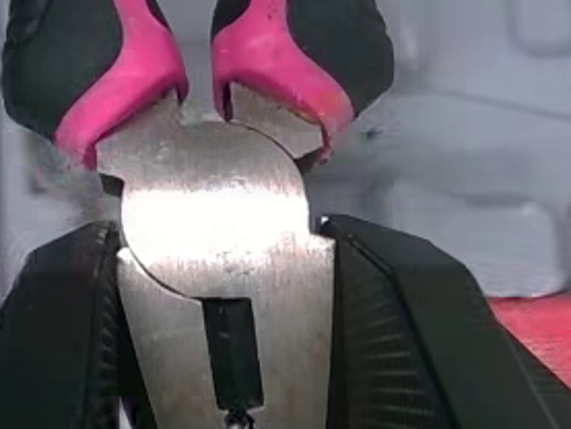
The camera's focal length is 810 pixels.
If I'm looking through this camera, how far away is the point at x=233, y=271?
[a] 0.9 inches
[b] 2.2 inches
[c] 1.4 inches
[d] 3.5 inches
d
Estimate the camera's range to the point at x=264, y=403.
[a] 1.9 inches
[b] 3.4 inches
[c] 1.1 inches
b
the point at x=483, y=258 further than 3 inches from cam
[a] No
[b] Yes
b
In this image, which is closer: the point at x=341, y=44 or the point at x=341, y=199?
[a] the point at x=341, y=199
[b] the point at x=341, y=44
b
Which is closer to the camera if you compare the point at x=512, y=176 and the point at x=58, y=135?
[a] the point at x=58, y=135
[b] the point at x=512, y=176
a
